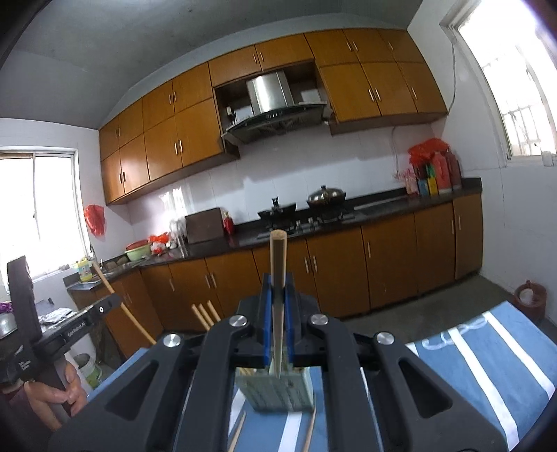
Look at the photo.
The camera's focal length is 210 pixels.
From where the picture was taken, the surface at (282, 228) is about 5 ft away.
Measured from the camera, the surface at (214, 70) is 5 ft away.
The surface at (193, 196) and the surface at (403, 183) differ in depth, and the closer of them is the surface at (403, 183).
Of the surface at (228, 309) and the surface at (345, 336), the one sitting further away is the surface at (228, 309).
